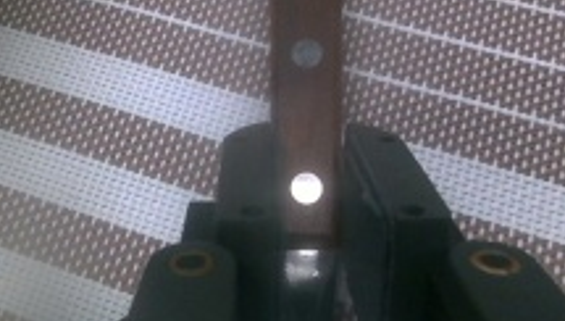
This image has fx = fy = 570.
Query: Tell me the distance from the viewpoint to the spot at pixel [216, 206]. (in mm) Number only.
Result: 76
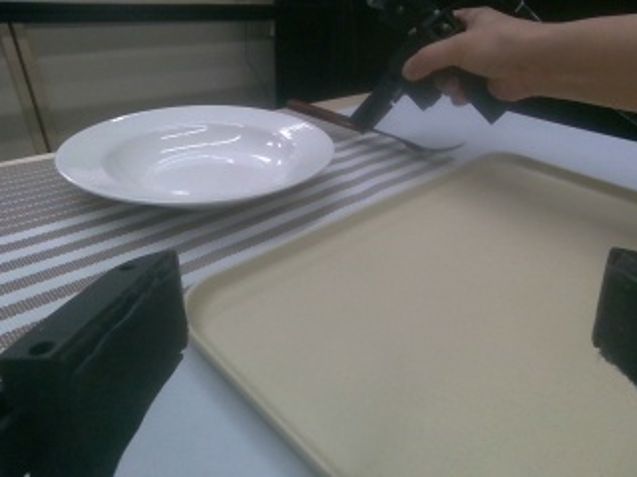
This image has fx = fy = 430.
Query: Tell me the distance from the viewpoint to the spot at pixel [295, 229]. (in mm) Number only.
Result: 312
